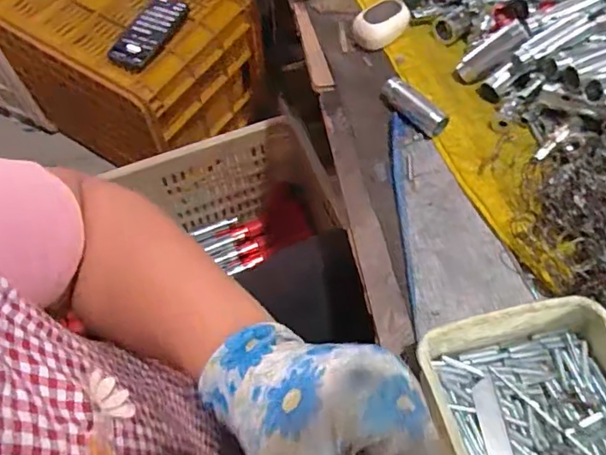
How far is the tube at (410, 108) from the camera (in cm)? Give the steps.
Edges: (383, 84), (442, 131)
True size: about 7.2 cm
Apparent size = sqrt((442 - 383)^2 + (131 - 84)^2) = 75 px
Focal length: about 540 px
Depth = focal length * true size / apparent size = 540 * 7.2 / 75 = 51.8 cm
